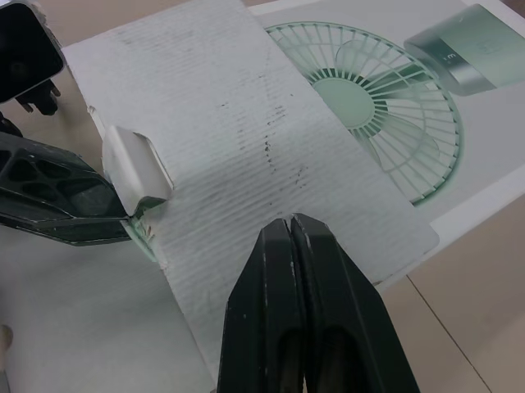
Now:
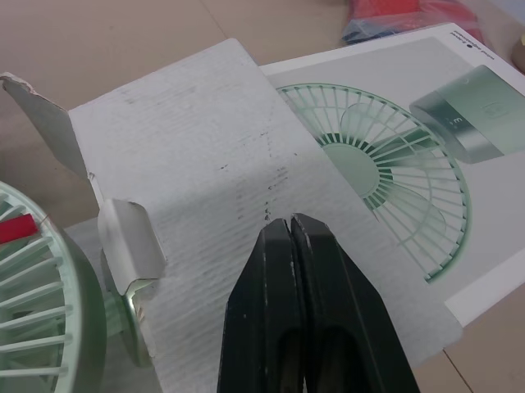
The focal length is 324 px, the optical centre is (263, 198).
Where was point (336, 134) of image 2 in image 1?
[332, 69]
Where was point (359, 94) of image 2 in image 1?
[354, 32]
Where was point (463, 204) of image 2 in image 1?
[456, 132]
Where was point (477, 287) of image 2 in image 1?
[468, 206]
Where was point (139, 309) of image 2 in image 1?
[148, 229]
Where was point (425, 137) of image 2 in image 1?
[419, 71]
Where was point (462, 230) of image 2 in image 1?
[454, 156]
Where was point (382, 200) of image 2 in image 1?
[378, 129]
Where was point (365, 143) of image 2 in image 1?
[360, 77]
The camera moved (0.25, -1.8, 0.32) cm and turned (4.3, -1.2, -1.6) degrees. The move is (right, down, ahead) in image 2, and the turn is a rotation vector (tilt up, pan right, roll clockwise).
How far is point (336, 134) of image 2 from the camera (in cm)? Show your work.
Same point in image 1: (332, 69)
Lens distortion: small
Without the rotation = (332, 69) rotated by (-4.3, 1.2, 1.6) degrees = (340, 98)
Shift in y = 98 − 134 = -36 px
Pixels from centre = 98 − 198 = -100 px
Depth = (focal length × move down − pixels from centre × move ahead) ÷ shift = (324 × (-1.8) − (-100) × 0.32) ÷ (-36) = (-583.2 − (-32)) ÷ (-36) = -551.2 ÷ (-36) = 15.3 cm
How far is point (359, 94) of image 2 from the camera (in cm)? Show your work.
Same point in image 1: (354, 32)
Lens distortion: small
Without the rotation = (354, 32) rotated by (-4.3, 1.2, 1.6) degrees = (362, 63)
Shift in y = 63 − 94 = -31 px
Pixels from centre = 63 − 198 = -135 px
Depth = (focal length × move down − pixels from centre × move ahead) ÷ shift = (324 × (-1.8) − (-135) × 0.32) ÷ (-31) = (-583.2 − (-43.2)) ÷ (-31) = -540 ÷ (-31) = 17.4 cm
